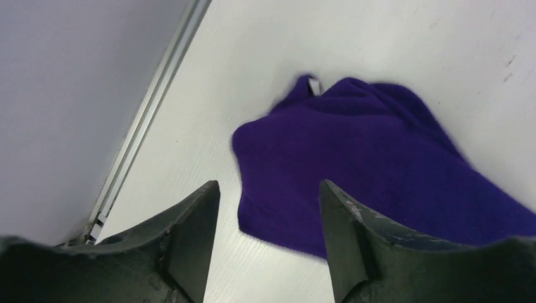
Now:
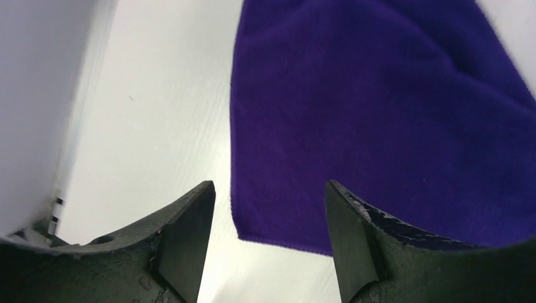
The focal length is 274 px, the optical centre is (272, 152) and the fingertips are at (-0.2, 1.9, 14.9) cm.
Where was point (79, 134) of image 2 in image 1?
[126, 167]
